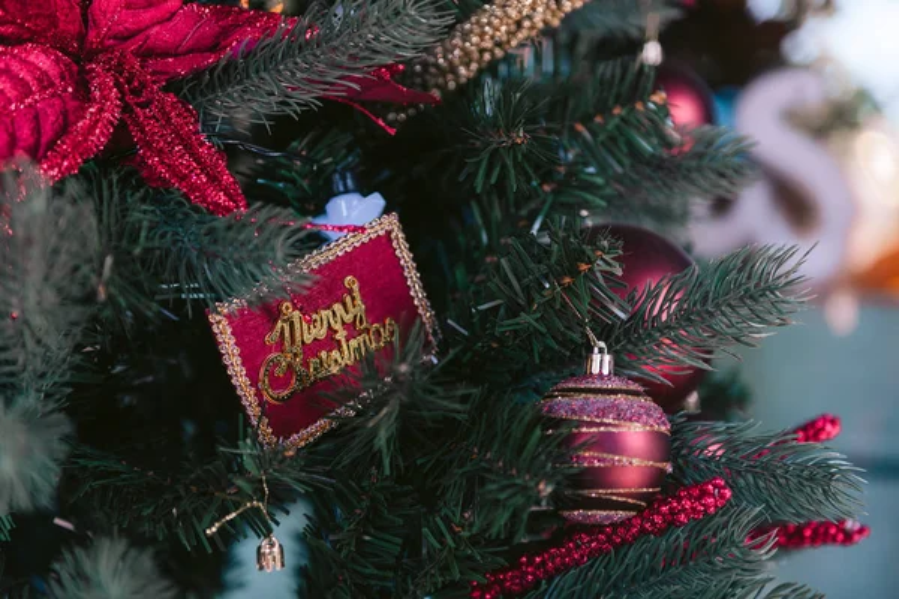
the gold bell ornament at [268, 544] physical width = 3.0 centimetres
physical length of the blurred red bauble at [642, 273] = 9.0 centimetres
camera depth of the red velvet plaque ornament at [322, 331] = 53.7 centimetres
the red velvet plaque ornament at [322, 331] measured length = 10.0 centimetres
